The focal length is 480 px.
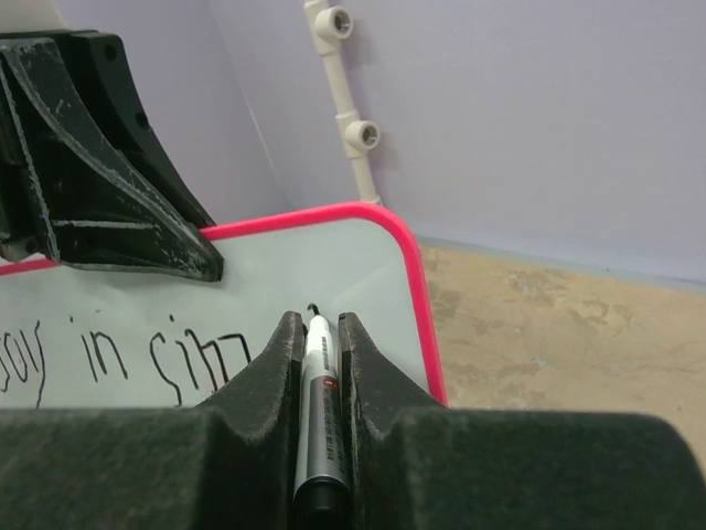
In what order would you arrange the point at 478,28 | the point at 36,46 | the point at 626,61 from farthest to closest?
the point at 478,28 > the point at 626,61 > the point at 36,46

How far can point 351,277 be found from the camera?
201 mm

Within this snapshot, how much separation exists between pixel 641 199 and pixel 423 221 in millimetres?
295

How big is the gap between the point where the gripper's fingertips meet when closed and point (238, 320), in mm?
94

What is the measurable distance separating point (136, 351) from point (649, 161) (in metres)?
0.48

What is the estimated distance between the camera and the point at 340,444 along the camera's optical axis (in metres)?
0.09

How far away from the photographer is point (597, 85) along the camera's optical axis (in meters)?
0.47

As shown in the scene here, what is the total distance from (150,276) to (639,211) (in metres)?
0.48

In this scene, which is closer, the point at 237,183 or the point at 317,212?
the point at 317,212

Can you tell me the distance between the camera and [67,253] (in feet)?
0.72

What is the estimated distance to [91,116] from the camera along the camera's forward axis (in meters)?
0.22

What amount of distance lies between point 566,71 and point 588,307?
236mm

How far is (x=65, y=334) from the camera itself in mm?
276

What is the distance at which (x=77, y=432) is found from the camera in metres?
0.03

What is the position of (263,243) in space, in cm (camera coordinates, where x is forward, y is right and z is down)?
(21.4, -4.1, -1.0)

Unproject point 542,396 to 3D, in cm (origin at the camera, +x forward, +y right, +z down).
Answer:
(42.5, 16.5, 11.5)

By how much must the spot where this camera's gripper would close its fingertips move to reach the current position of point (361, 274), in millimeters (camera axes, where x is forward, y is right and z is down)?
(52, 13, -24)

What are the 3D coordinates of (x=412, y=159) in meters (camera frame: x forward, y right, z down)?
(0.674, 0.081, -0.146)

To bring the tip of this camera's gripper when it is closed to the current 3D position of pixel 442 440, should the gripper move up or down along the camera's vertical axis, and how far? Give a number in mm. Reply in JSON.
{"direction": "up", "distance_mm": 16}

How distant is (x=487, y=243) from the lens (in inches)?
26.00

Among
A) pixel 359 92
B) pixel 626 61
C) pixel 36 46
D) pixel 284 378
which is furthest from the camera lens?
pixel 359 92

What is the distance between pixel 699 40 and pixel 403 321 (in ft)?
1.27

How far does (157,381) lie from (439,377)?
159 millimetres

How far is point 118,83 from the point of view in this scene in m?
0.22

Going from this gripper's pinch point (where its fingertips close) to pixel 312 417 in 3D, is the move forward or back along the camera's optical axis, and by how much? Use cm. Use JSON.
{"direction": "back", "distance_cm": 5.3}

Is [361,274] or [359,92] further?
[359,92]

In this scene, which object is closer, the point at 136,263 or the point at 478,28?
the point at 136,263
